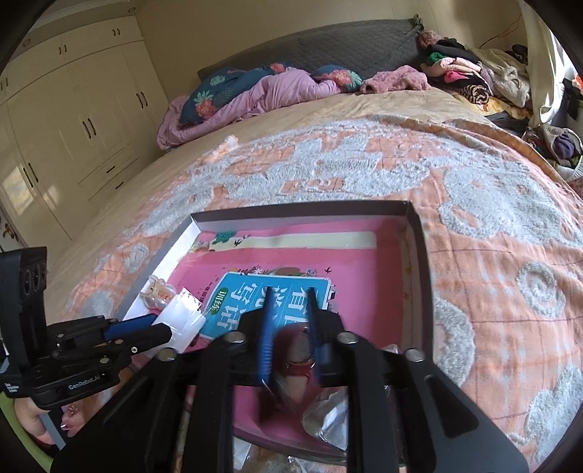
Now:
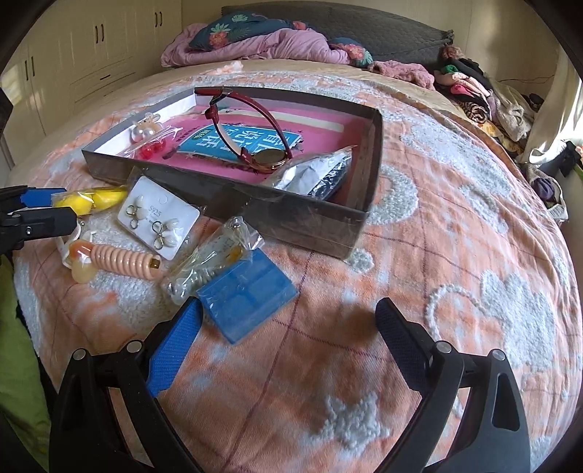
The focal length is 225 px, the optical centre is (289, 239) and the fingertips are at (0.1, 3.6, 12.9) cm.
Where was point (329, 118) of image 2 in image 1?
[355, 226]
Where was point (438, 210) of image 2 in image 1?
[496, 351]
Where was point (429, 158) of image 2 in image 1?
[479, 244]
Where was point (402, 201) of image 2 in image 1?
[457, 362]
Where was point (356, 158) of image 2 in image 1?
[401, 299]
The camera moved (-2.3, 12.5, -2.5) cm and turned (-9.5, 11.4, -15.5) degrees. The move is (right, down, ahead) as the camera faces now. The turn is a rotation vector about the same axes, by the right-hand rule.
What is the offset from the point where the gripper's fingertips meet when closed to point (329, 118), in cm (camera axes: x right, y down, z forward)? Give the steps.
In image 1: (355, 226)
Lens distortion: too large to triangulate
Estimated depth ≈ 26.8 cm
Right of the camera ≈ 5.4 cm
Down from the camera ≈ -16.4 cm
From the fingertips = (right, down, depth) - fingertips = (5.4, -16.4, 26.8) - (0.1, 3.6, 12.9) = (5.3, -20.0, 13.9) cm
Would the fingertips close on that exact spot? no
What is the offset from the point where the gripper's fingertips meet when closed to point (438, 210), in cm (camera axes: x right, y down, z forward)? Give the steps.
In image 1: (496, 351)
Lens distortion: too large to triangulate
Estimated depth ≈ 16.2 cm
Right of the camera ≈ 12.9 cm
Down from the camera ≈ -2.5 cm
From the fingertips = (right, down, depth) - fingertips = (12.9, -2.5, 16.2) - (0.1, 3.6, 12.9) = (12.8, -6.1, 3.3) cm
Would the fingertips close on that exact spot? no
